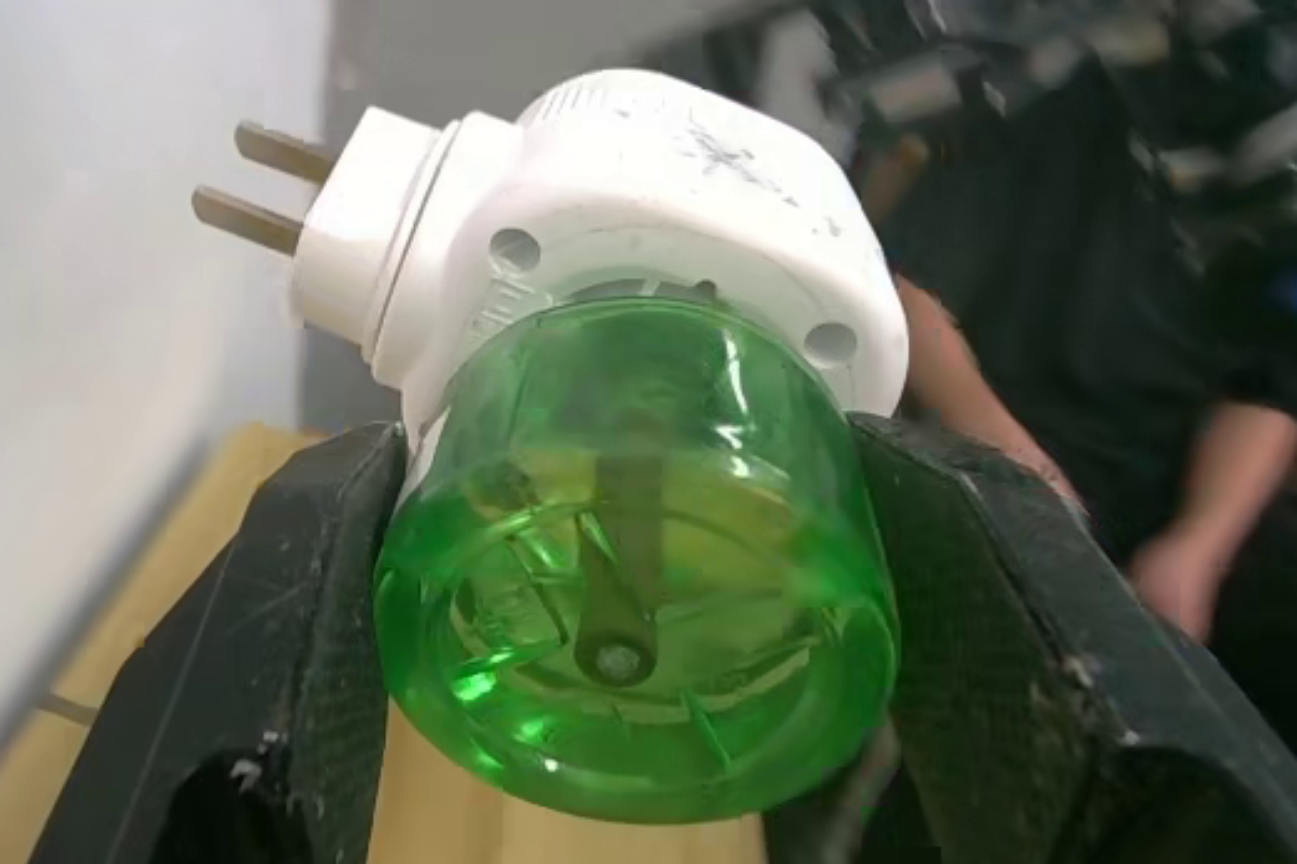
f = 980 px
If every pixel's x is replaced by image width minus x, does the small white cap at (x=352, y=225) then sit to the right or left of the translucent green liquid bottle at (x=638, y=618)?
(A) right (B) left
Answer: A
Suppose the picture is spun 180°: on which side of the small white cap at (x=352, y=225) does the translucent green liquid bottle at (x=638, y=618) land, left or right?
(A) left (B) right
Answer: A
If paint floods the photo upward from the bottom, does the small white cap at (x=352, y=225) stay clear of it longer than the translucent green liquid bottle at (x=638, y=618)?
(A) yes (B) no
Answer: A
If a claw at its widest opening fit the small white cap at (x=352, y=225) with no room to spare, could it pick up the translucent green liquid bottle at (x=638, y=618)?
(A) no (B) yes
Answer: A
